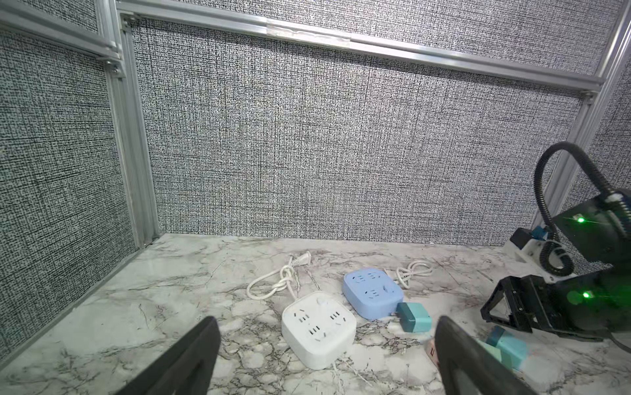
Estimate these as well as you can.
- which is tinier in reality, the white power strip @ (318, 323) or the dark teal plug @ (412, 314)?
- the dark teal plug
- Tell me: right or left, which way does the dark teal plug have to move to be centred across the width of the photo?
- left
